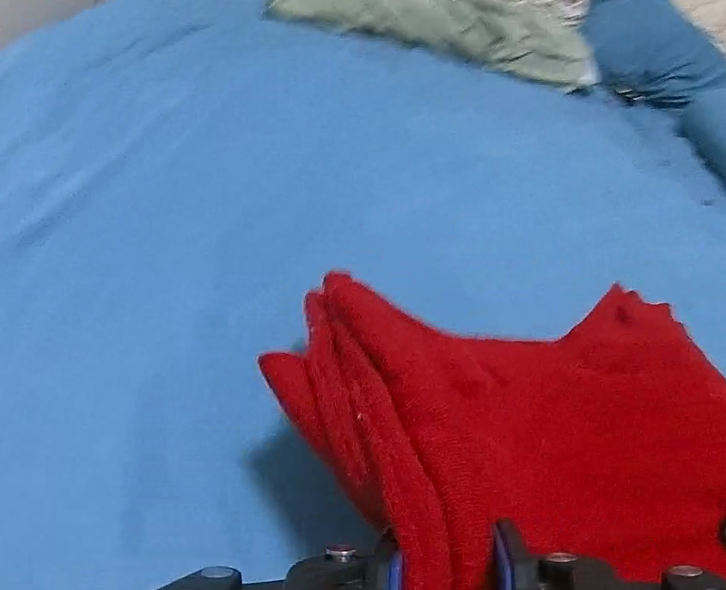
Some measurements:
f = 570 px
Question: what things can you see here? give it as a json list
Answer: ["red cloth", "blue sheet", "pale green cloth", "darker blue fabric", "gripper fingers"]

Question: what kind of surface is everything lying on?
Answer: it's a broad surface covered with a blue sheet, probably a bed.

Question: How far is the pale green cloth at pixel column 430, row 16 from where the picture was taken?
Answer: Roughly 100.3 cm

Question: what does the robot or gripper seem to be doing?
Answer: it seems to be gripping and handling a piece of red fabric, maybe to fold it or move it.

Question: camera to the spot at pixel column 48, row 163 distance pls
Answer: Roughly 39.0 cm

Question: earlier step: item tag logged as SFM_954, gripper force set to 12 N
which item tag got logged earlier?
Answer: the item tag logged earlier was SFM_954.

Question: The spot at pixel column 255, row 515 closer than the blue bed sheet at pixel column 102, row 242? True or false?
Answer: True

